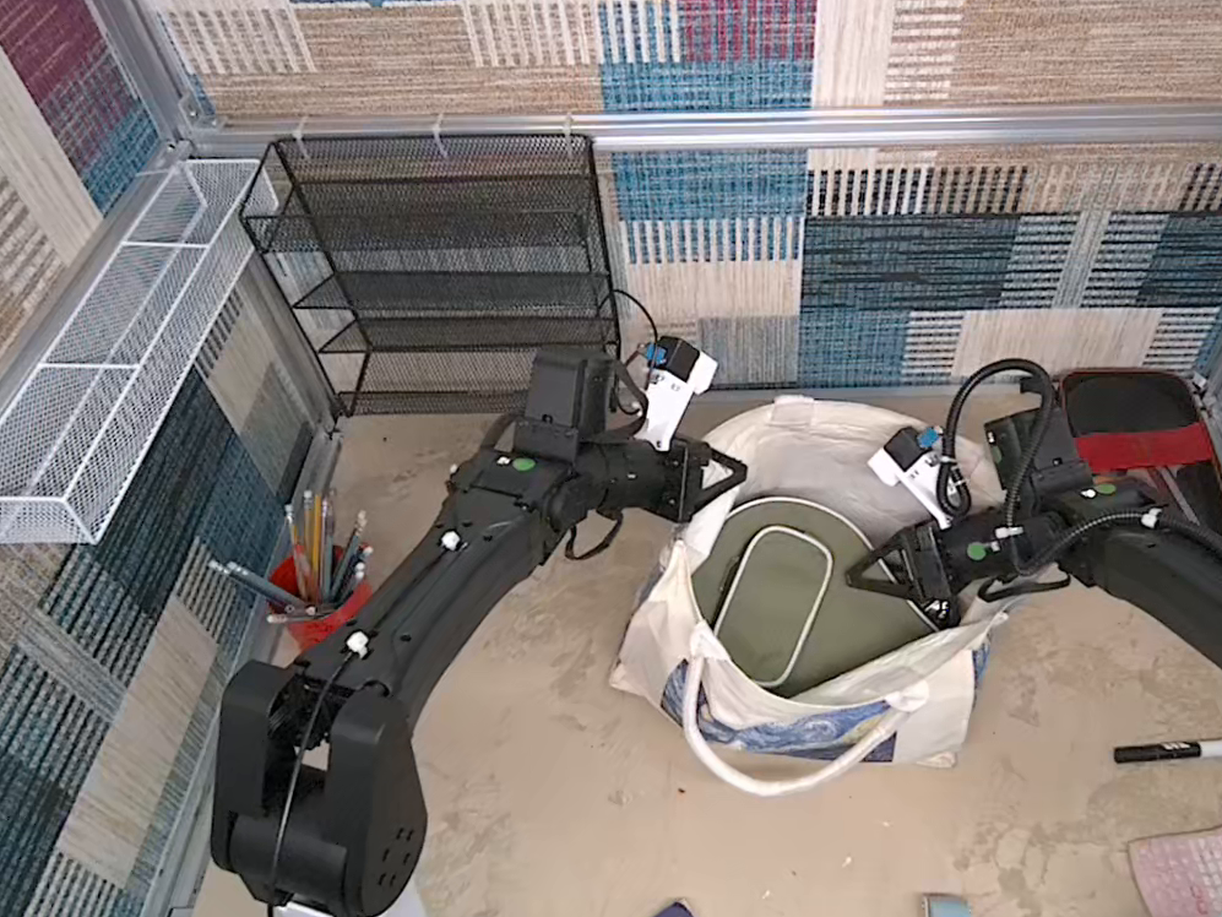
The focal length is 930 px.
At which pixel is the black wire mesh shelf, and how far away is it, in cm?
(473, 259), 111.7 cm
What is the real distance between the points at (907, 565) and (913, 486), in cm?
6.9
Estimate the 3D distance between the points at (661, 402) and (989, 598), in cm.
32.0
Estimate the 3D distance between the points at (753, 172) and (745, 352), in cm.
26.2
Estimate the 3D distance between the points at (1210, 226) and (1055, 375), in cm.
25.5
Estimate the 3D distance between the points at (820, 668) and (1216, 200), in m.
0.72
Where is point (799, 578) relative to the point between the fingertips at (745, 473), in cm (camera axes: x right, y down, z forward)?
4.9, 9.4, -0.3
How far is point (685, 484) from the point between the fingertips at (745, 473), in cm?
10.8
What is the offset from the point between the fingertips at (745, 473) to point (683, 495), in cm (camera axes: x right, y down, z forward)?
-5.1, 1.9, -9.5
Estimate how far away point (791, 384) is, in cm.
126.4
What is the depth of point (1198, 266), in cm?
113.1
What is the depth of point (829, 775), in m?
0.78
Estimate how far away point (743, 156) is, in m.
1.01
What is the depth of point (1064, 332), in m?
1.21
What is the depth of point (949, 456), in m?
0.80
